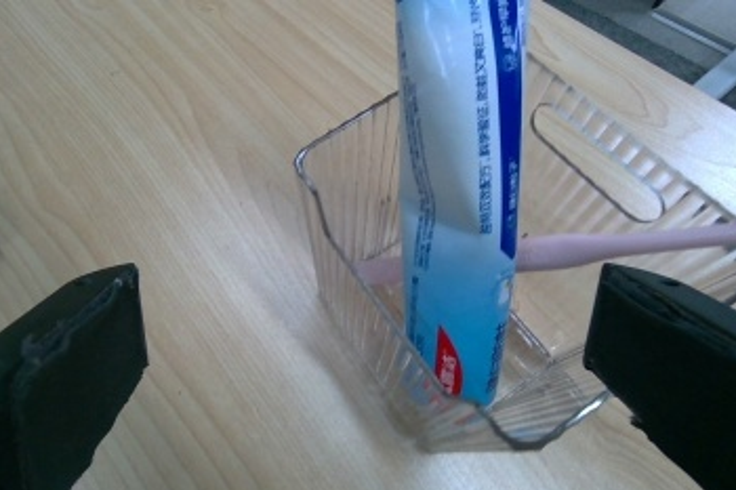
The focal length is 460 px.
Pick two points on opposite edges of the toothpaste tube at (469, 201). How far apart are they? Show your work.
True span ≈ 4.0 cm
Opposite edges: (400, 201), (516, 201)
Span in the image = 516 - 400 = 116 px
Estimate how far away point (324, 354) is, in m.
0.226
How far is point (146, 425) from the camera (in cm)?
21.2
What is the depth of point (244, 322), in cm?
23.5
